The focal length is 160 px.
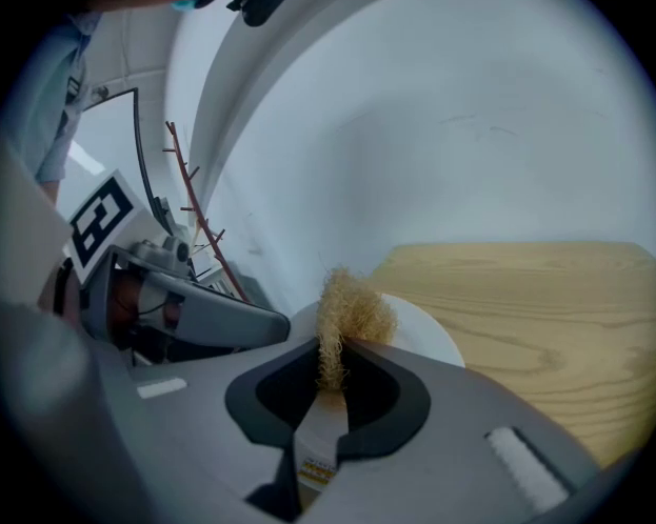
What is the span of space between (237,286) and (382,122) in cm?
100.8

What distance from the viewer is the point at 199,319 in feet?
0.254

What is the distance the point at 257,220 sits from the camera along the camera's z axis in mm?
752

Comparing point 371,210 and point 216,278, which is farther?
point 216,278

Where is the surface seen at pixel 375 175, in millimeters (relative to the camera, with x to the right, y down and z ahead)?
(102, -189, 311)

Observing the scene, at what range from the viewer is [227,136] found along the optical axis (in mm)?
568

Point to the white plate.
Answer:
(428, 333)

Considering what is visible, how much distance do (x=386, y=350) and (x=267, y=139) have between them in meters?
0.635

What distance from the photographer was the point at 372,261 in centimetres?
43.0

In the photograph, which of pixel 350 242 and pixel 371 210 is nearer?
pixel 371 210

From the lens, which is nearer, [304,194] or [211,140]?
[304,194]

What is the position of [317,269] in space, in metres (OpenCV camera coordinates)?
(-0.041, 0.031, 0.623)

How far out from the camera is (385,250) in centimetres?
38.7

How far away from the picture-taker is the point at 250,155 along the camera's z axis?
21.20 inches

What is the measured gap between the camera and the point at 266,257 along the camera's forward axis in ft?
2.910

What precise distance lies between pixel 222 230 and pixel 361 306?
0.911 m

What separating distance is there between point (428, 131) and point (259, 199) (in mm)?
657

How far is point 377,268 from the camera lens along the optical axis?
0.300 m
